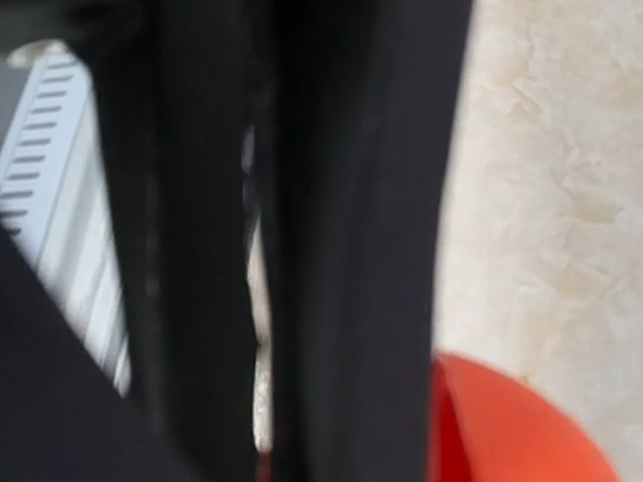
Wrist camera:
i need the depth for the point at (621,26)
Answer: roughly 0.387 m
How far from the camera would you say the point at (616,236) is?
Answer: roughly 0.320 m
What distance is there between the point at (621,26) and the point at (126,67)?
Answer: roughly 0.363 m
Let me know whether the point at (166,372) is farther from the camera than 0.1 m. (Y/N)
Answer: N
